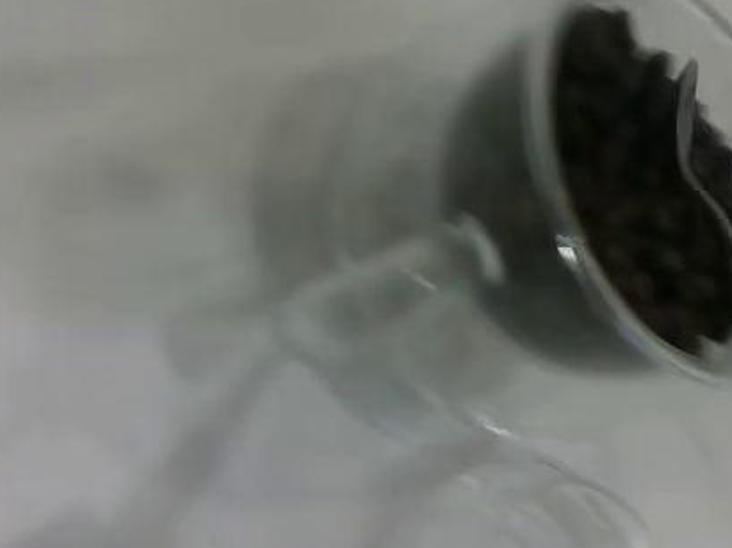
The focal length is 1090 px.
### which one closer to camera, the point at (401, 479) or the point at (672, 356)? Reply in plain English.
The point at (672, 356) is closest.

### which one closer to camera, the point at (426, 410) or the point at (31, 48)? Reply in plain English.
The point at (31, 48) is closest.

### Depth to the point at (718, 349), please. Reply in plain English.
Somewhere near 211mm.

